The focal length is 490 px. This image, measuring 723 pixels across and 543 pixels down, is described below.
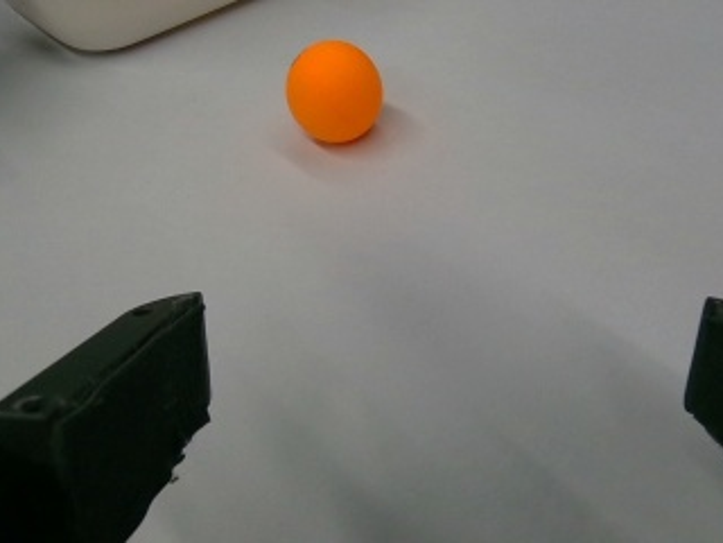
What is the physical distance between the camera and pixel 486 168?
0.195 metres

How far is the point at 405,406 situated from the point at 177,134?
0.172 m

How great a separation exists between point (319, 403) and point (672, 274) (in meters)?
0.119

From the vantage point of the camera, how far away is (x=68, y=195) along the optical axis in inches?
8.51

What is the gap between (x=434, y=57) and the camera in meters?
0.255

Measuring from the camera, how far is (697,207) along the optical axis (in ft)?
0.553

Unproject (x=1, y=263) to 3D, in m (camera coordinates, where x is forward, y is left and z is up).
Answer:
(0.195, 0.136, 0.003)

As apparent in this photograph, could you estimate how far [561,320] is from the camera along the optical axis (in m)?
0.147

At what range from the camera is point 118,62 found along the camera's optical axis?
0.944 feet

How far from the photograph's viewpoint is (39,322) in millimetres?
174

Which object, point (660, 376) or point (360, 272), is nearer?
point (660, 376)

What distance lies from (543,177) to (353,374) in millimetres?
108

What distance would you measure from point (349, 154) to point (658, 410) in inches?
5.86

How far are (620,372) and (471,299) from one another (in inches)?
1.90

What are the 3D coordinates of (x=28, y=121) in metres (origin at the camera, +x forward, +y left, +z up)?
(0.257, 0.166, 0.075)

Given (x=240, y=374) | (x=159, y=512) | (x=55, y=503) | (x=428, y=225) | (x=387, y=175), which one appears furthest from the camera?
(x=387, y=175)

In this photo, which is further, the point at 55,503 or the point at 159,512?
the point at 159,512

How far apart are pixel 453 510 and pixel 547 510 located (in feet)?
0.075

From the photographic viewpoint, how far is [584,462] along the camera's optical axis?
0.121 metres

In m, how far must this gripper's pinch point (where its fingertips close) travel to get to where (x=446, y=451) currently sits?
0.044

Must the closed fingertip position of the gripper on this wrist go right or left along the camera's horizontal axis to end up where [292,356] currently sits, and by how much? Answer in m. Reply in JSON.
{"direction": "left", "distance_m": 0.038}

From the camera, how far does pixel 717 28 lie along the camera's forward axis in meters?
0.242

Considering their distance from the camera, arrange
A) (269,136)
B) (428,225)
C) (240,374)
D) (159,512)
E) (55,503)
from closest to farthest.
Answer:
(55,503) → (159,512) → (240,374) → (428,225) → (269,136)

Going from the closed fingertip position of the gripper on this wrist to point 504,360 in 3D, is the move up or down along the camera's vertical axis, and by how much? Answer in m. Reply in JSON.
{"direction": "down", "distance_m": 0.020}

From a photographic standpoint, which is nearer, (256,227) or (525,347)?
(525,347)

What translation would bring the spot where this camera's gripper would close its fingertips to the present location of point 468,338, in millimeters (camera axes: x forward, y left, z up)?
(37, -16, -14)

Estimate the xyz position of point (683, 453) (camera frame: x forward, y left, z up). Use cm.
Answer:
(11.9, -8.2, -4.6)
